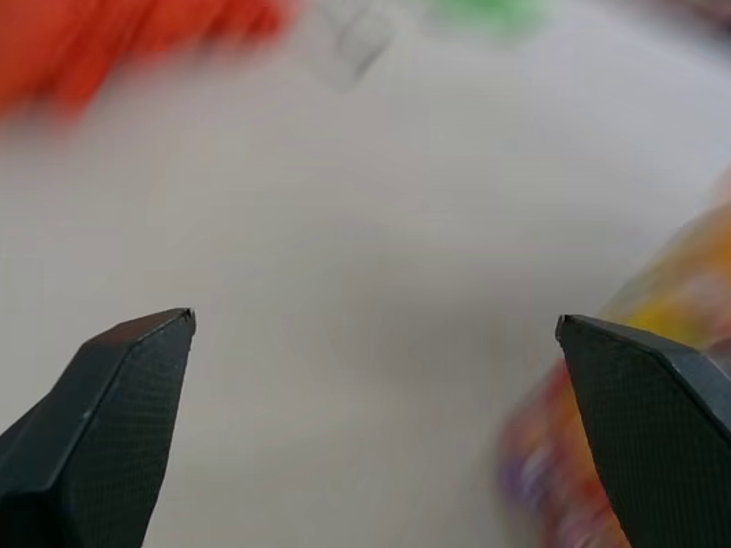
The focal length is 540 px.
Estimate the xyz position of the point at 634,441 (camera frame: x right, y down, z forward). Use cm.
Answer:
(3.8, 2.4, 7.8)

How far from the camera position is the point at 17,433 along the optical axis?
0.196 ft

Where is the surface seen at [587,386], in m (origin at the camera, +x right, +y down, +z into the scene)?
(0.038, 0.020, 0.095)

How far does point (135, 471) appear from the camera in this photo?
0.070 m

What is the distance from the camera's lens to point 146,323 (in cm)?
8.7

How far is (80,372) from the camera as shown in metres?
0.067

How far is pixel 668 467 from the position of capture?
7.0cm

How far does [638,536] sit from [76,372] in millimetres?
79

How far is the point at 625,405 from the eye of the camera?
3.19 inches

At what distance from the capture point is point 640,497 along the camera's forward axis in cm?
7.5

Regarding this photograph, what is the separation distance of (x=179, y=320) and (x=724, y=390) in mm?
81

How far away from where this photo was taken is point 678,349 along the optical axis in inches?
2.99

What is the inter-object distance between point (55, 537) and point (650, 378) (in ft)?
0.250

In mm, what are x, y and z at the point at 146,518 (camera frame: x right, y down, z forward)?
(-31, 35, 74)

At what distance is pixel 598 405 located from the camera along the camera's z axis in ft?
0.294
